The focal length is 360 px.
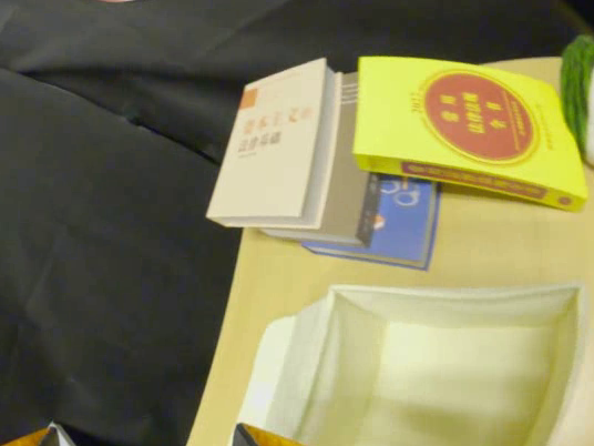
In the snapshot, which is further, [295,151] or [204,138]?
[204,138]

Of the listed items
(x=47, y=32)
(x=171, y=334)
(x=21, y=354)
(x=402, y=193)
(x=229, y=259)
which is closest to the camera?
(x=402, y=193)

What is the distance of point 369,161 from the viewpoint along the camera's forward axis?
0.381m

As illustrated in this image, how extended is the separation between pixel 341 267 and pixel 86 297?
56.1 cm

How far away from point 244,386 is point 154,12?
0.706 metres

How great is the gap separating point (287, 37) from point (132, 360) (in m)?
0.863

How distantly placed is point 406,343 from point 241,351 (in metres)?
0.273

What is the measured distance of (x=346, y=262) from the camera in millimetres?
476

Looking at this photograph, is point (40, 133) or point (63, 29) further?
point (40, 133)

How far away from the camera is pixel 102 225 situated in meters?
0.692

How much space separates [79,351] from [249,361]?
459 mm

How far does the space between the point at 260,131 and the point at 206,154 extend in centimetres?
40.2

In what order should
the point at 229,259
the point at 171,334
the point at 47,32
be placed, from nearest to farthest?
the point at 47,32
the point at 171,334
the point at 229,259

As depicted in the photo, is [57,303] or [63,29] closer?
[63,29]

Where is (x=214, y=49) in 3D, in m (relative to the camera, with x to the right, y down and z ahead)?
(-0.109, -0.359, 0.561)

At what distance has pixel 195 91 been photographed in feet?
2.151

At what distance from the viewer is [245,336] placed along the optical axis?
52.0 centimetres

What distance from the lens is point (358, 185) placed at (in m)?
0.402

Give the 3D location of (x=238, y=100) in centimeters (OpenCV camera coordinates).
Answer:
(-9.4, -28.1, 67.5)

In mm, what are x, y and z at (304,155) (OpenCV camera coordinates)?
(13, -89, 415)

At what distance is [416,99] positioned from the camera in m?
0.373

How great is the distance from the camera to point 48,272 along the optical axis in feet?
1.997

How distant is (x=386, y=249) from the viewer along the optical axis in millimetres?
396
